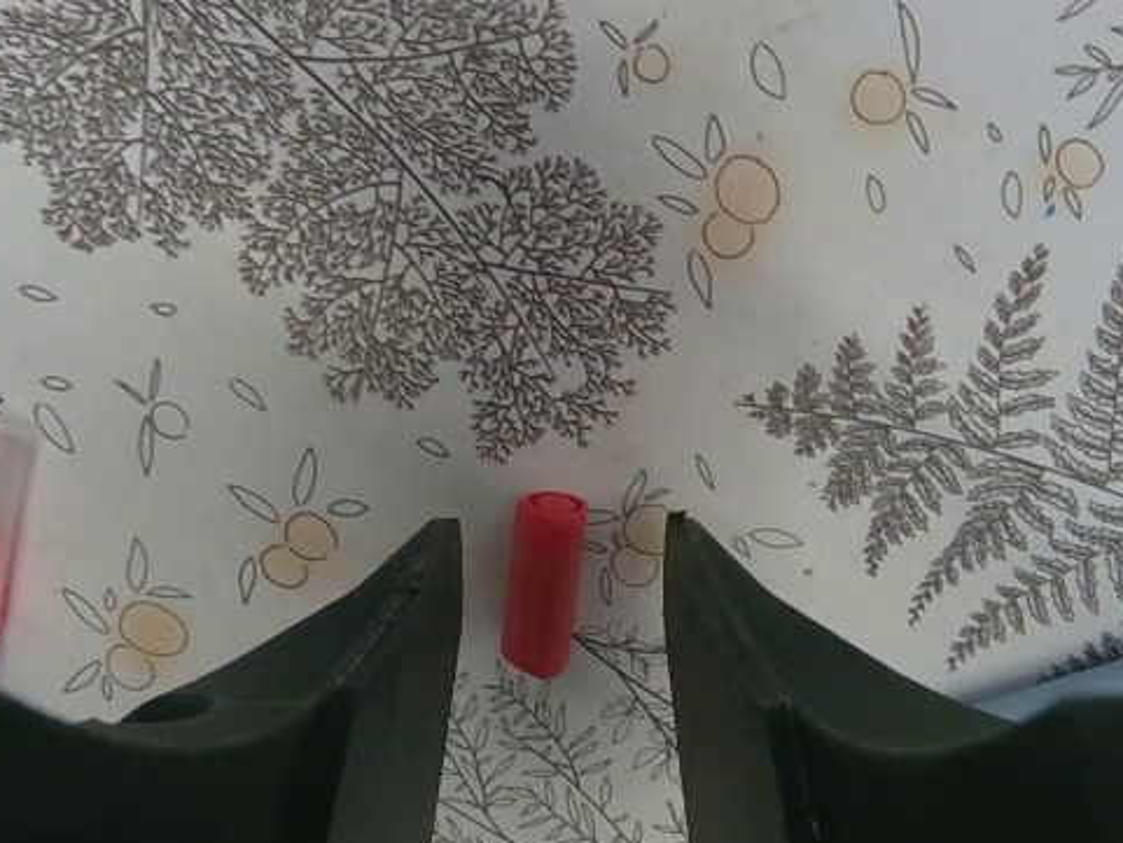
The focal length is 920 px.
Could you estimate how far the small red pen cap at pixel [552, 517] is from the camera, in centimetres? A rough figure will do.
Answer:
Roughly 16 centimetres.
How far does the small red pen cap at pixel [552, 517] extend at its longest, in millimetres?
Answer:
About 33 millimetres, I think.
